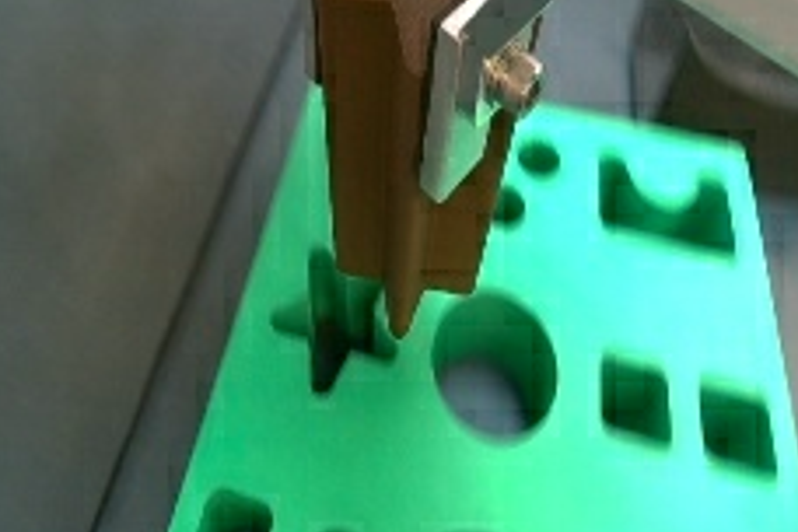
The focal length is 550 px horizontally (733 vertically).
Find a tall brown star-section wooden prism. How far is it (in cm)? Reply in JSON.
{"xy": [379, 12], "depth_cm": 13.0}
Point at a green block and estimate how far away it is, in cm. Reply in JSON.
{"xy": [649, 491], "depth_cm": 20.5}
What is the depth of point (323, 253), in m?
0.261
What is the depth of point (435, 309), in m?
0.241
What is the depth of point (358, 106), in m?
0.146
